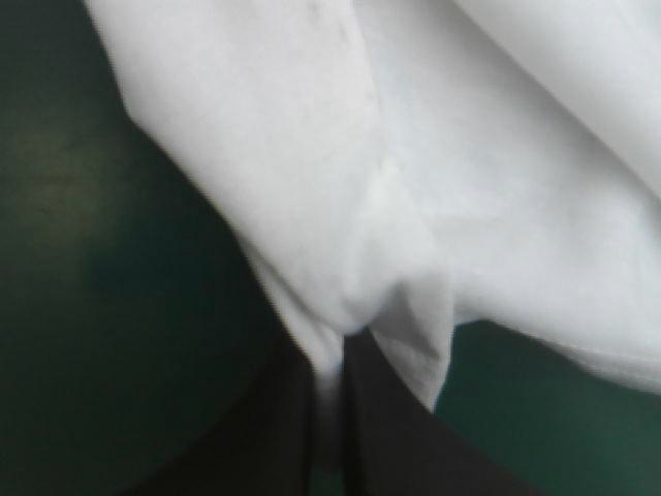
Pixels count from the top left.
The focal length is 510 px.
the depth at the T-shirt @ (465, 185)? about 4.3 inches
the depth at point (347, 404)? about 3.7 inches
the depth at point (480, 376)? about 4.8 inches
